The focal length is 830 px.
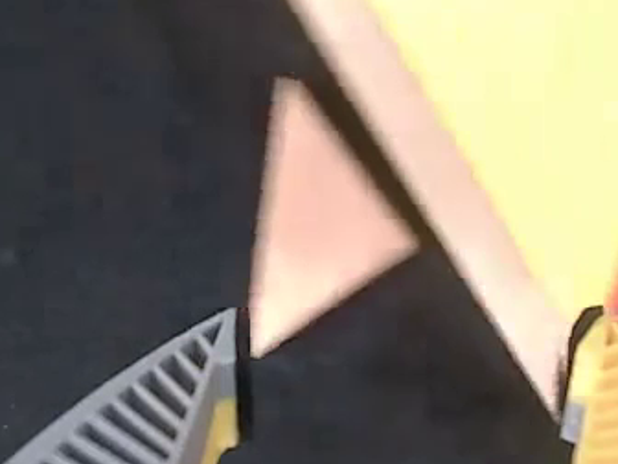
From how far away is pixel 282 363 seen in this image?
15.4 cm

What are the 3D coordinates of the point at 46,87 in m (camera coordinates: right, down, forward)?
(-0.049, -0.027, 0.154)

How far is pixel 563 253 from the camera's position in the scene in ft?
0.461

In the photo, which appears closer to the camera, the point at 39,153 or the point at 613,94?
the point at 613,94

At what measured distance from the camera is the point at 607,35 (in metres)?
0.132

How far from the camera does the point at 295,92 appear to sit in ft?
0.479

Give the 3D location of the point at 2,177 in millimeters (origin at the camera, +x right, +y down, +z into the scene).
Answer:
(-59, -10, 159)

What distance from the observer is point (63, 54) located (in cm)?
15.2

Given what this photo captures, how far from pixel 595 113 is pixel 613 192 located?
0.013m

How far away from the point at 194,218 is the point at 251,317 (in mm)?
21

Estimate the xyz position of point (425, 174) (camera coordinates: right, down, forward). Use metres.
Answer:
(0.020, -0.010, 0.142)

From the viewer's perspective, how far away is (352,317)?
0.149 metres

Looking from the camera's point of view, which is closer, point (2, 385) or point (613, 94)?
point (613, 94)

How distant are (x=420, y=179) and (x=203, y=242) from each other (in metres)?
0.041

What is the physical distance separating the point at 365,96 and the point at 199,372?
0.057 m

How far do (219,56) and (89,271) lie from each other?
0.158 feet

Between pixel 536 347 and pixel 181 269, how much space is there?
6.5 cm

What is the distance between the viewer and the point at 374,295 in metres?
0.148

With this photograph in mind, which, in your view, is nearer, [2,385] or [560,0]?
[560,0]

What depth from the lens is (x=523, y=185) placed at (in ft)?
0.456

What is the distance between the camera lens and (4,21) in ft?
0.501
